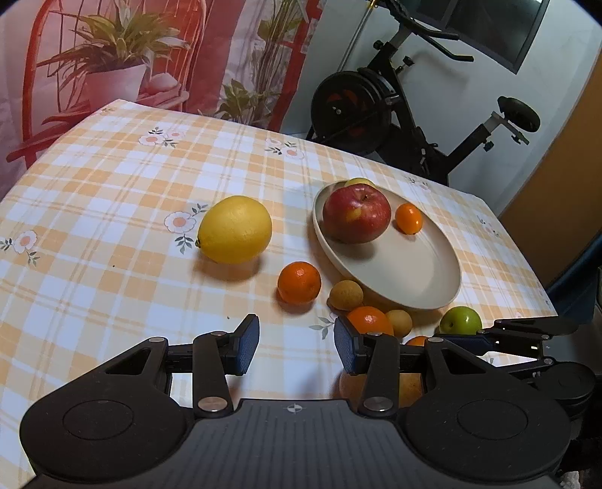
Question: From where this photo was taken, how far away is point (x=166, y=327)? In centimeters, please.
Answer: The distance between the lens and point (x=166, y=327) is 18.5 cm.

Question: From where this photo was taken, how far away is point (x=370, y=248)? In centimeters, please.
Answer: The distance between the lens and point (x=370, y=248) is 31.0 cm.

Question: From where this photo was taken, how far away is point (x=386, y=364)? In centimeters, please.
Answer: The distance between the lens and point (x=386, y=364) is 7.9 cm.

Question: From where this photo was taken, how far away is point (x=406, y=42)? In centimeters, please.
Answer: The distance between the lens and point (x=406, y=42) is 113.6 cm.

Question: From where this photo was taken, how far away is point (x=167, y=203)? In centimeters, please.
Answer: The distance between the lens and point (x=167, y=203) is 26.7 cm.

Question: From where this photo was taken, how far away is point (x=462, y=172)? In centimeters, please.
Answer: The distance between the lens and point (x=462, y=172) is 126.0 cm.

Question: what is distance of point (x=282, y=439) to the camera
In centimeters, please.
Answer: In camera coordinates, point (x=282, y=439) has a depth of 5.0 cm.

